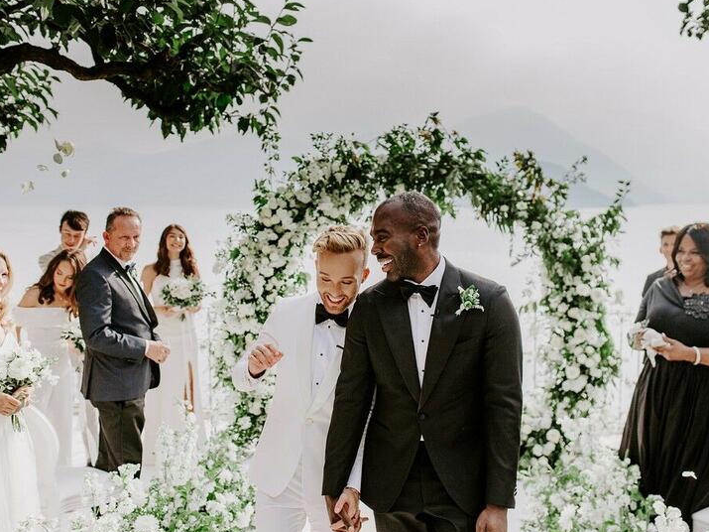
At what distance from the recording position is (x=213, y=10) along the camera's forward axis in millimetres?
3215

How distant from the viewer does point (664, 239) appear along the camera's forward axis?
5402mm

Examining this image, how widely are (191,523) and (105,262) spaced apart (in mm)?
1926

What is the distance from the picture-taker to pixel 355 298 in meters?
2.60

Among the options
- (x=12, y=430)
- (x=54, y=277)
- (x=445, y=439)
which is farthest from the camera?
(x=54, y=277)

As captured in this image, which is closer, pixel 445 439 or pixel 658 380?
pixel 445 439

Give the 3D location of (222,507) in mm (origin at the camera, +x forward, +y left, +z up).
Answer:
(2761, 470, -862)

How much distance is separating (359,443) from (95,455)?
13.0 feet

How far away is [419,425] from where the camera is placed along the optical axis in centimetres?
224

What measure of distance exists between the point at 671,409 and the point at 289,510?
2353 millimetres

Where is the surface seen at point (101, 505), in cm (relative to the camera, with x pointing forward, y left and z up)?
(230, 75, -71)

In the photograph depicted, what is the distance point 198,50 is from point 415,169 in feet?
5.77

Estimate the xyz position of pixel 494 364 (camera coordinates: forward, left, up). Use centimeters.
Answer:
(225, -41, -29)

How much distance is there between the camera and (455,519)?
2.24 meters

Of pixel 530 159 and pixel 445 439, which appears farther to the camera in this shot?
pixel 530 159

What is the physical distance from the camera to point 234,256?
5120 millimetres

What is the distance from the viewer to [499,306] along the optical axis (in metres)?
2.28

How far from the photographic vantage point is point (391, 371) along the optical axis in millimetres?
2290

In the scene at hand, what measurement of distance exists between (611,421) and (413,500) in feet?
7.72

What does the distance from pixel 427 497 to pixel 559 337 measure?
266 centimetres

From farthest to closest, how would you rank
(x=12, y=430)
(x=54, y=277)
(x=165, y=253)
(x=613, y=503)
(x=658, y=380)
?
(x=165, y=253) → (x=54, y=277) → (x=658, y=380) → (x=12, y=430) → (x=613, y=503)

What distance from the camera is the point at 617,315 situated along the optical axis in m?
4.82

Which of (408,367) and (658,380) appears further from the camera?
(658,380)
